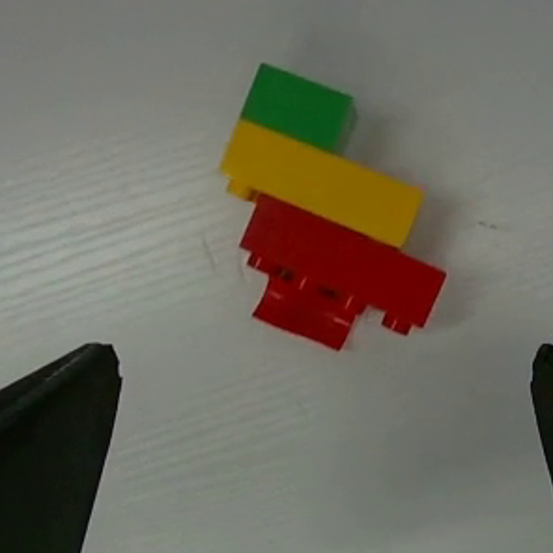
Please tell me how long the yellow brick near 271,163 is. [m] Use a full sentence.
Judging from the image, the yellow brick near 271,163 is about 0.062 m long.
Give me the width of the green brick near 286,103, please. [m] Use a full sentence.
Side to side, the width of the green brick near 286,103 is about 0.018 m.
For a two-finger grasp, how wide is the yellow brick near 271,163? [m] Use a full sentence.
The yellow brick near 271,163 has a width of 0.018 m.
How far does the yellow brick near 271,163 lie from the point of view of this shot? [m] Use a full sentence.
The z-distance from the camera to the yellow brick near 271,163 is 0.232 m.
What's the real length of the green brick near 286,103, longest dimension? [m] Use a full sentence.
Judging from the image, the green brick near 286,103 is about 0.034 m long.
